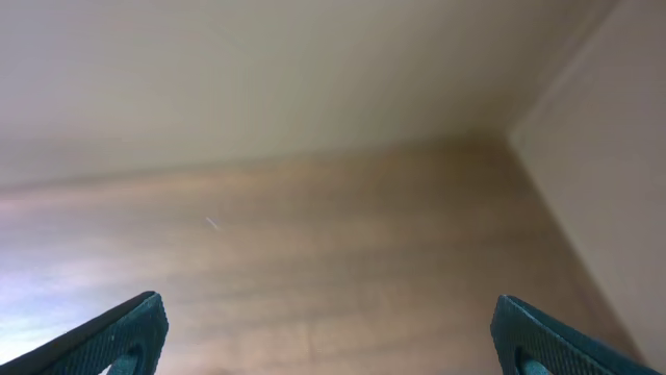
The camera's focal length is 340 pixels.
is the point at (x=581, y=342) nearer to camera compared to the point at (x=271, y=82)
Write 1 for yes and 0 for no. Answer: 1
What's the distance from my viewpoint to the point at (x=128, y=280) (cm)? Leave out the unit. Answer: 49.8
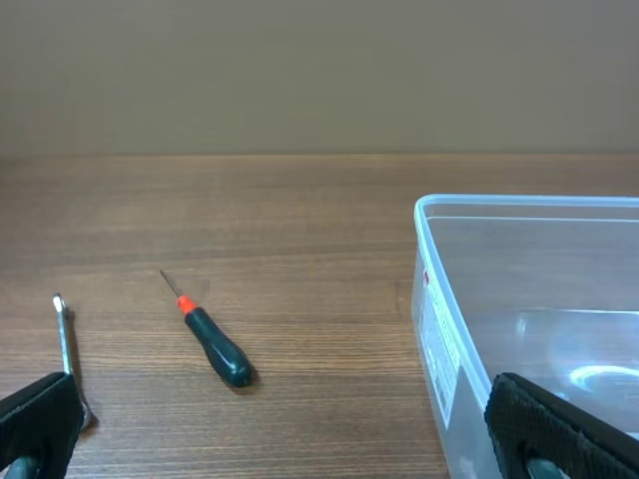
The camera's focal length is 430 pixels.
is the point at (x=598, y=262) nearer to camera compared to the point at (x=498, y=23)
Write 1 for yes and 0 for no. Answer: 1
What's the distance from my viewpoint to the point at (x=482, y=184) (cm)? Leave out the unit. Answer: 54.9
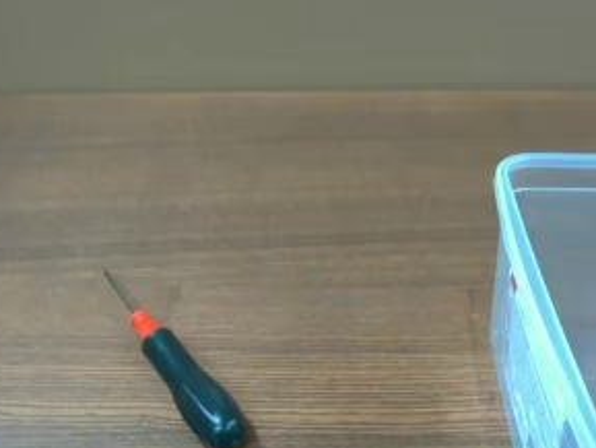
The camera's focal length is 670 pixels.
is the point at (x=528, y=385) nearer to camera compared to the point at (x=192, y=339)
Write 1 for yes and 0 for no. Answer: 1
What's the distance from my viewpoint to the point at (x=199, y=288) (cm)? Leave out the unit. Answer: 38.7
